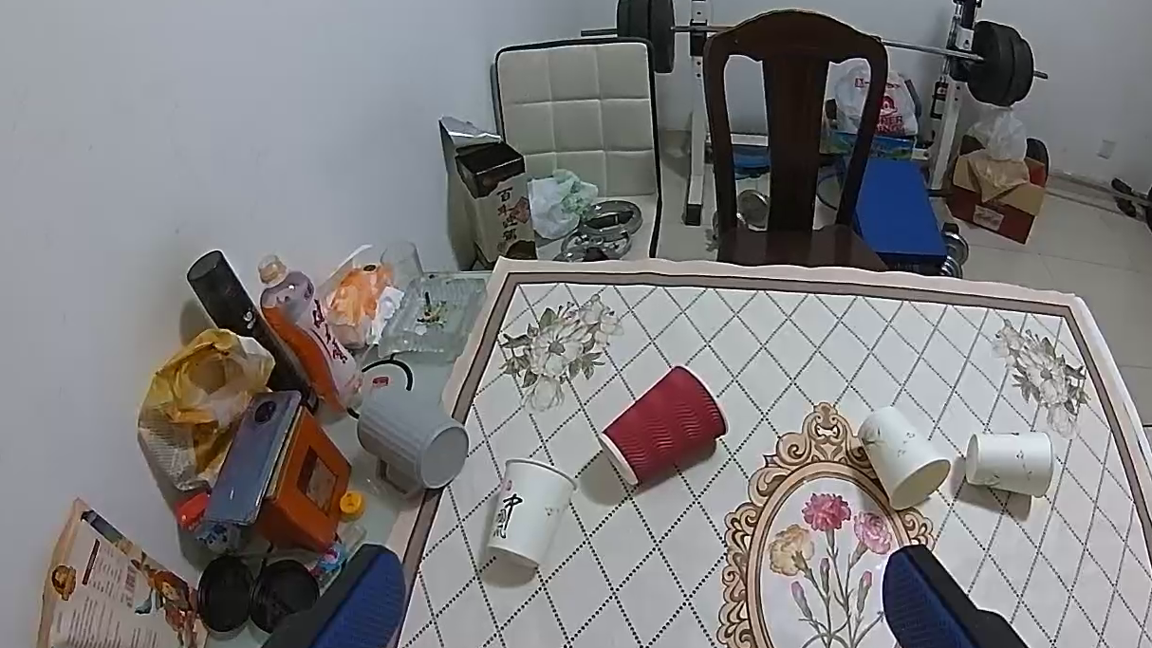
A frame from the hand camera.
Input: The red paper cup @ [675, 416] less wide than 0.03 meters?
1) Yes 2) No
Output: 2)
Input: Determine the distance from the red paper cup @ [675, 416] to the white paper cup @ [907, 464].
1) 0.946 meters 2) 0.108 meters 3) 0.223 meters 4) 0.460 meters
Output: 3)
Input: Sanity check: how long is the red paper cup @ [675, 416] really?
1) 0.219 meters 2) 0.111 meters
Output: 2)
Input: How far off is the white paper cup @ [907, 464] from whoever took this picture?
1) 0.731 meters 2) 0.492 meters 3) 1.086 meters
Output: 2)
